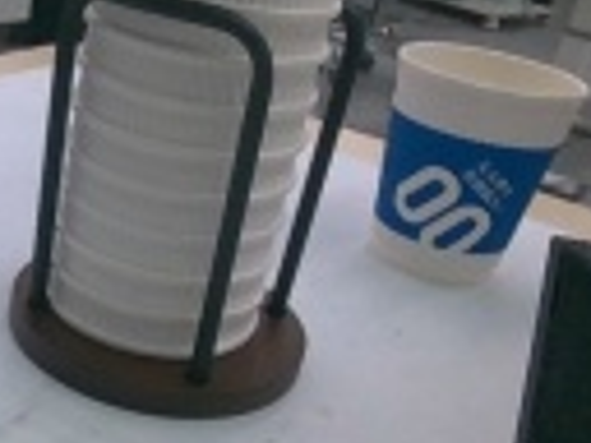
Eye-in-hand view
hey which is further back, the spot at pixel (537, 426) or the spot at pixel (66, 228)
the spot at pixel (66, 228)
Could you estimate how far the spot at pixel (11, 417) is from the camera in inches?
12 in
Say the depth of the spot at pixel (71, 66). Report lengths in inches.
12 in
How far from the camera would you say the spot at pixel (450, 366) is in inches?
16 in
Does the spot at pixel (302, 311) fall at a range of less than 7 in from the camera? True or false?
false
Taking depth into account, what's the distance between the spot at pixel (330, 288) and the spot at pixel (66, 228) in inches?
6 in
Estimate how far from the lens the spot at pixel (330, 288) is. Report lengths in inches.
18 in
